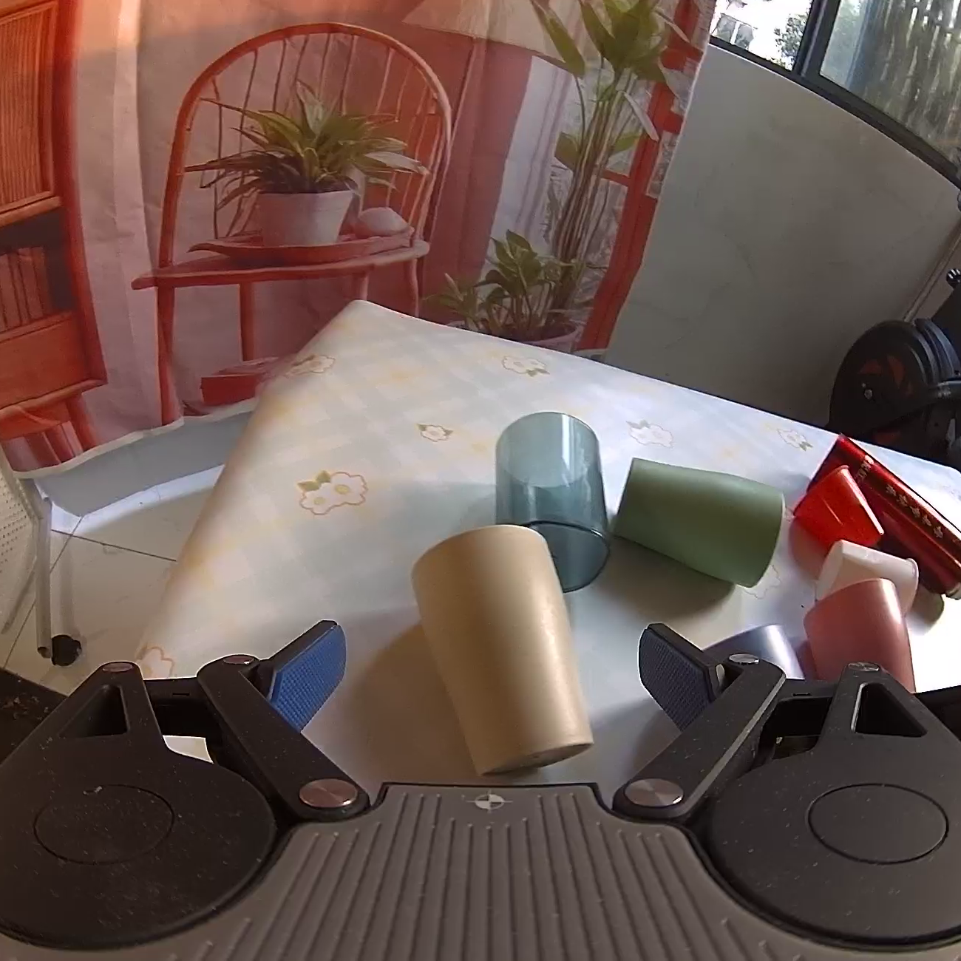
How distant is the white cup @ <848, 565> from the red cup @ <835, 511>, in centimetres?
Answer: 6.7 centimetres
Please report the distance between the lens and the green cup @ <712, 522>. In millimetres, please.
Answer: 324 millimetres
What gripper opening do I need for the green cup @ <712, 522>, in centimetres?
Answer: 6.2 centimetres
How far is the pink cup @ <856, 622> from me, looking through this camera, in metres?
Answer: 0.279 metres
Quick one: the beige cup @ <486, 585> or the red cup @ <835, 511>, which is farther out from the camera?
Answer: The red cup
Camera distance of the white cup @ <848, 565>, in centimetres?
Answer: 33.4 centimetres
